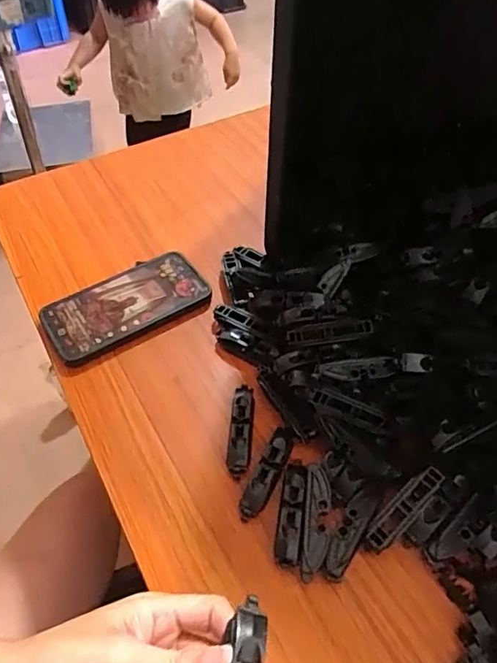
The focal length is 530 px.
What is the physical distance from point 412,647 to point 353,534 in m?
0.075

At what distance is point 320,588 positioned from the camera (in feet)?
1.208

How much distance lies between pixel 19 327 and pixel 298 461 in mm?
1066

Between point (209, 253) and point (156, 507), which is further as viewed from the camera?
point (209, 253)

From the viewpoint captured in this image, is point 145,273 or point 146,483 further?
point 145,273

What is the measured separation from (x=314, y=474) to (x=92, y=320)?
262 mm

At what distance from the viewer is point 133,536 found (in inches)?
15.50

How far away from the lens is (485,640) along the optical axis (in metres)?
0.343

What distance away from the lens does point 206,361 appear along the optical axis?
0.496m

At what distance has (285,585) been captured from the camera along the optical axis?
369 millimetres

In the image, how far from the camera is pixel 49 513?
2.170 feet

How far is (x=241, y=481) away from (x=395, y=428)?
12.8 centimetres

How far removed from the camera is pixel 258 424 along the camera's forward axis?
1.506ft

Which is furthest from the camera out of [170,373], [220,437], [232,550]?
[170,373]

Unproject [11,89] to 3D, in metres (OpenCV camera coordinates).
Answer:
(-0.634, -0.646, 1.375)

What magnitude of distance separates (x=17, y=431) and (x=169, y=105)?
0.877m

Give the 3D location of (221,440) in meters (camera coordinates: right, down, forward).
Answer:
(-0.022, 0.090, 0.437)

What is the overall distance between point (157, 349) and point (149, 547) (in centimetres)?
18.4

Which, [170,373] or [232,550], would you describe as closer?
[232,550]

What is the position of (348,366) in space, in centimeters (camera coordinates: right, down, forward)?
(8.4, 2.9, 44.6)

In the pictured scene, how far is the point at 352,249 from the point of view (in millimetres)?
536

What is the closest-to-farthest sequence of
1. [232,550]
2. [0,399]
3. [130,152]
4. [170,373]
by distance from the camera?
[232,550], [170,373], [130,152], [0,399]

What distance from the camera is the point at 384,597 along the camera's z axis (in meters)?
0.367
